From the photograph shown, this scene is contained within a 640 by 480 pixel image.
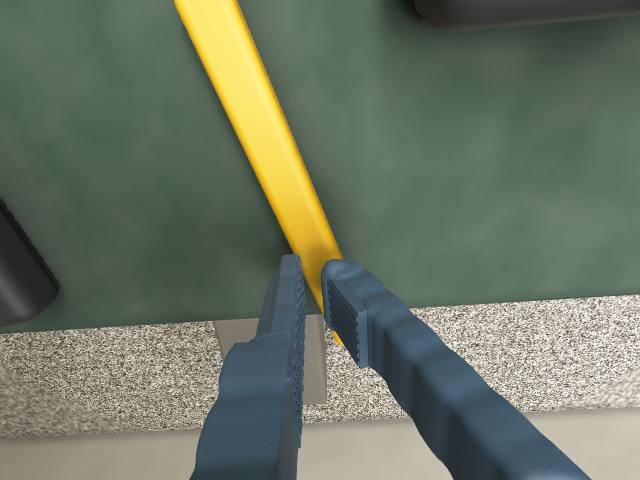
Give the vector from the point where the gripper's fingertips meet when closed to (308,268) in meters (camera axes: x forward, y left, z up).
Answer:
(0.011, -0.002, 0.006)

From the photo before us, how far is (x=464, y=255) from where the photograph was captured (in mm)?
230

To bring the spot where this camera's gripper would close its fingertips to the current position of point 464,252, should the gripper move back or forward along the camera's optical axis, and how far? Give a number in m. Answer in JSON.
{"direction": "forward", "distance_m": 0.027}

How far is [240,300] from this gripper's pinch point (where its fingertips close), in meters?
0.07

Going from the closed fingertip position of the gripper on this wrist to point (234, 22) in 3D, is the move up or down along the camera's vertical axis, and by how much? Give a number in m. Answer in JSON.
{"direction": "up", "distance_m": 0.120}

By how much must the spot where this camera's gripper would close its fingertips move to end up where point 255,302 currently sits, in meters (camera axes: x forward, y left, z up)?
(0.045, 0.036, -0.020)

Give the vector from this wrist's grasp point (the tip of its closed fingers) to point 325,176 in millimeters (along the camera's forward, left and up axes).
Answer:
(4, -12, 60)

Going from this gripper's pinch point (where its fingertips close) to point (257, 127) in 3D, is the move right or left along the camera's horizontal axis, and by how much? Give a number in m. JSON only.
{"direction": "left", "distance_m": 0.022}

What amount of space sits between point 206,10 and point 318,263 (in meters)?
0.14

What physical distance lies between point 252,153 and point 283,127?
0.068ft

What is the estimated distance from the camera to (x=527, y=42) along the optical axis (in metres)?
0.17

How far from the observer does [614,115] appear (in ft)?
0.63

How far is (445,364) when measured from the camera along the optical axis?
0.375ft

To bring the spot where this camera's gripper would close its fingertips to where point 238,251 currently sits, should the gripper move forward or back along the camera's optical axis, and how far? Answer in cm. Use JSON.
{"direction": "forward", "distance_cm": 2.6}

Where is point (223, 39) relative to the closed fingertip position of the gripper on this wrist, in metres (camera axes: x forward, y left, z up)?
(-0.043, 0.034, 0.114)

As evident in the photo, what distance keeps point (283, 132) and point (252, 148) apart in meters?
0.02

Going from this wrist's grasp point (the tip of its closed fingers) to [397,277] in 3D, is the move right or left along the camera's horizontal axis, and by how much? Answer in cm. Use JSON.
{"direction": "right", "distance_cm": 6.1}

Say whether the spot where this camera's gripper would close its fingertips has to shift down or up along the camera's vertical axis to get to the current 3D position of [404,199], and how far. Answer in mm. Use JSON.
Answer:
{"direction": "up", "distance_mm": 48}

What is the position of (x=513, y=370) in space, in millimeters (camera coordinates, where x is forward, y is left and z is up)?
(1292, -707, -477)

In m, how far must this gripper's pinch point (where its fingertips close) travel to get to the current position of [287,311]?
0.06
